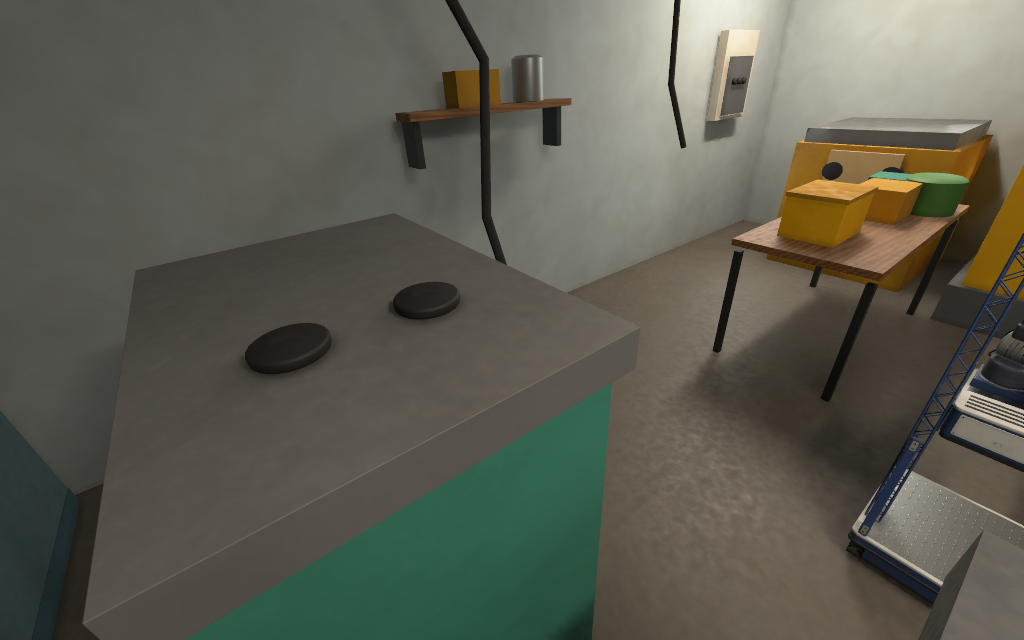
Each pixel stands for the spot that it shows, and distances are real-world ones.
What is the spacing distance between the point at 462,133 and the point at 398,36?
74.8cm

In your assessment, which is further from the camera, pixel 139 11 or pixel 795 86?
pixel 795 86

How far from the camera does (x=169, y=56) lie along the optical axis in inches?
84.76

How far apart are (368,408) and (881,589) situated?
8.110 feet

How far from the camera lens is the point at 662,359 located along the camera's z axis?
3.501 metres

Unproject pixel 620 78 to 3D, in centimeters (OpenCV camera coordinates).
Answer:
(104.2, -232.0, 401.6)

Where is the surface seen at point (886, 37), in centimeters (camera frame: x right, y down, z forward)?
(418.0, -315.3, 466.6)

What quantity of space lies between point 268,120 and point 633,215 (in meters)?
3.751

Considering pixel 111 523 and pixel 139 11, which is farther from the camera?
pixel 139 11

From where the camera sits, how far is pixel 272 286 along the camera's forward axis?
1313 mm

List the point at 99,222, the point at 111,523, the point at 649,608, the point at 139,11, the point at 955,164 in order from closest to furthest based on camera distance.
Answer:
1. the point at 111,523
2. the point at 649,608
3. the point at 139,11
4. the point at 99,222
5. the point at 955,164

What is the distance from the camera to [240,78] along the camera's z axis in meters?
2.351

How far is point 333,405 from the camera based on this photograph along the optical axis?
796mm

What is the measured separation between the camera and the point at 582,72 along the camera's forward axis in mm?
3726

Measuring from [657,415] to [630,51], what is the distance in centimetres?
338.2

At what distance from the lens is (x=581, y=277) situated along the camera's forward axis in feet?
15.585

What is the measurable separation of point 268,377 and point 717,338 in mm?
3429

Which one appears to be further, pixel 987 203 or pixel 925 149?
pixel 987 203

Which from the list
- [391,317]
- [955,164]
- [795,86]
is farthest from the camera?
[795,86]

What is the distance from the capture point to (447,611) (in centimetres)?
102.4

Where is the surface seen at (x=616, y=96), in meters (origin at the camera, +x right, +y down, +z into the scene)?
(1.017, -2.176, 4.069)

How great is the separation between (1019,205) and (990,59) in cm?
212.8

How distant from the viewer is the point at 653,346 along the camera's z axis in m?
3.675
